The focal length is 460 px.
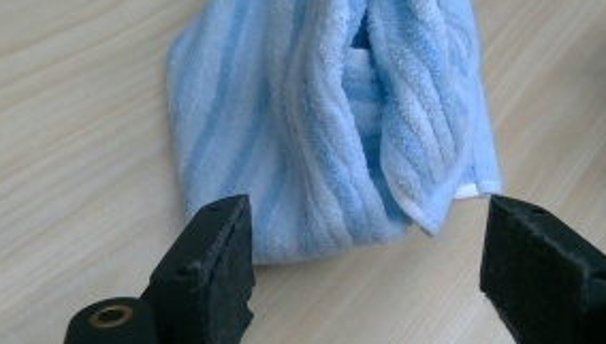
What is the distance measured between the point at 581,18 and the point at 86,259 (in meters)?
0.346

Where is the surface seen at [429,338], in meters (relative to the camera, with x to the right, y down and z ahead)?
(0.055, 0.072, 0.193)

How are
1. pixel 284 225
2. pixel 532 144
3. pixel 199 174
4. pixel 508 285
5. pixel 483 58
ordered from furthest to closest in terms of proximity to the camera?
pixel 483 58 → pixel 532 144 → pixel 199 174 → pixel 284 225 → pixel 508 285

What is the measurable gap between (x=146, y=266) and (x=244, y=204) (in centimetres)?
10.5

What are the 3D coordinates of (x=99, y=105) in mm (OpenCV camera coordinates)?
(-91, -29, 215)

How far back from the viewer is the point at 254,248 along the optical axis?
0.169 metres

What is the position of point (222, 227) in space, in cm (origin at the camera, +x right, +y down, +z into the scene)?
(-1.5, 1.0, 8.6)

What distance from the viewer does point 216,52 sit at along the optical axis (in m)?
0.196

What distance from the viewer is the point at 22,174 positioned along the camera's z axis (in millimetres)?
193

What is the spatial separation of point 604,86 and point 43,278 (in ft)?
1.093

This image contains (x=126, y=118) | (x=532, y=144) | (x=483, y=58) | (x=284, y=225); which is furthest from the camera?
(x=483, y=58)

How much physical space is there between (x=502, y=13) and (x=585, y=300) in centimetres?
28.6

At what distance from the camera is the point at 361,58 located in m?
0.144

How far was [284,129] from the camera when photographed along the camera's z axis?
0.161 meters

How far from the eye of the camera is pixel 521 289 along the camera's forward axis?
8.4cm

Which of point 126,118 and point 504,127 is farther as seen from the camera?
point 504,127

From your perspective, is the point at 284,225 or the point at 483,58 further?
the point at 483,58

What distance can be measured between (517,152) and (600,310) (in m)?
0.203

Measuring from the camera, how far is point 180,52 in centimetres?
21.2

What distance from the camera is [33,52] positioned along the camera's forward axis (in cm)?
22.0

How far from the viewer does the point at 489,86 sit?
0.896 ft

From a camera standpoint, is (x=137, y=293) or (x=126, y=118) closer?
(x=137, y=293)

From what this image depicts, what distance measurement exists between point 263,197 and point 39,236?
9.0 centimetres
